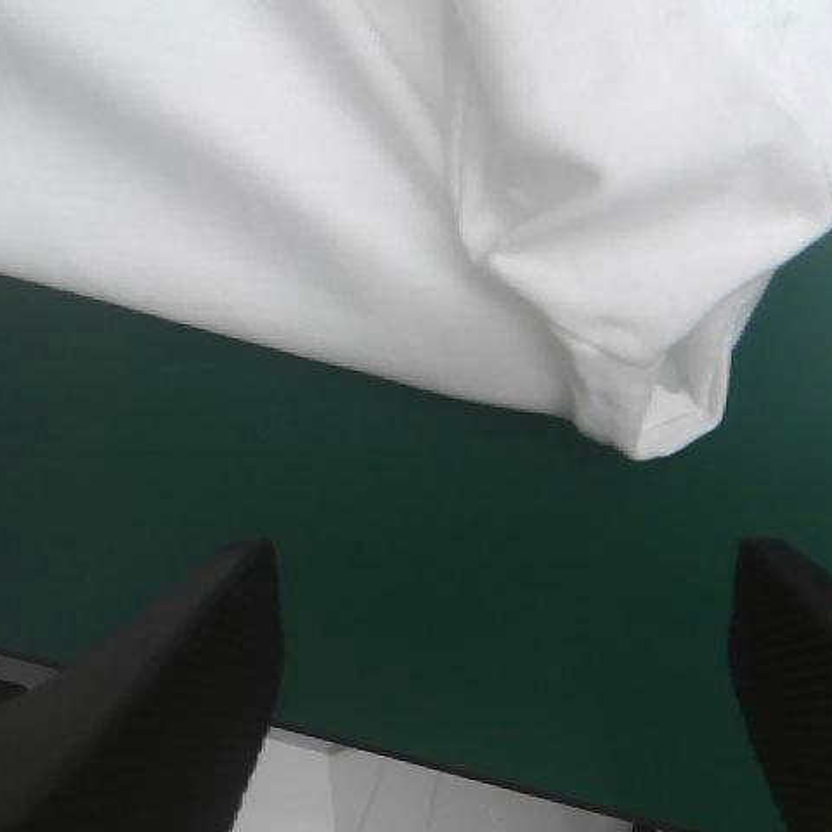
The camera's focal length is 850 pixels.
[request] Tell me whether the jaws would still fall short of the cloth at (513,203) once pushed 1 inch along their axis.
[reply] Yes.
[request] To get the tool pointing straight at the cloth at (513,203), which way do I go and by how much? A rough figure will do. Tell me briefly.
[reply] You'd go 0 inches to the right and 2 inches up.
